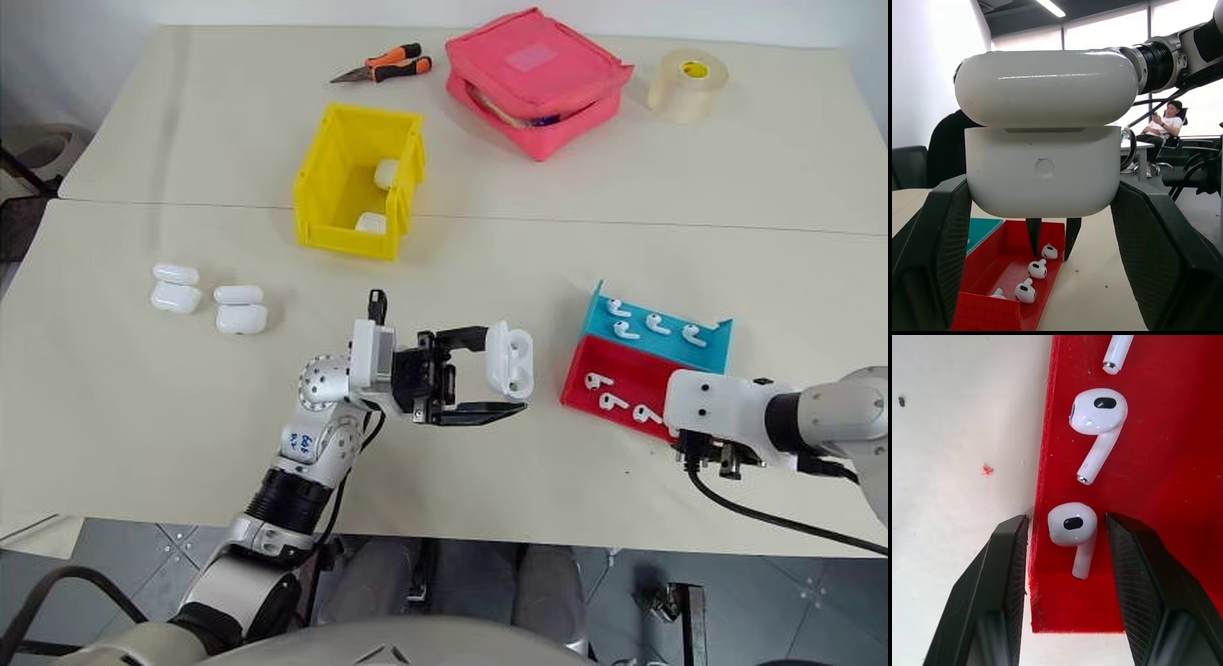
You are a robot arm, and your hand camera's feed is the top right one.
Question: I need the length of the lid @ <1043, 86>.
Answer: about 5.1 cm

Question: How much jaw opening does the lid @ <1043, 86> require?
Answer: about 2.1 cm

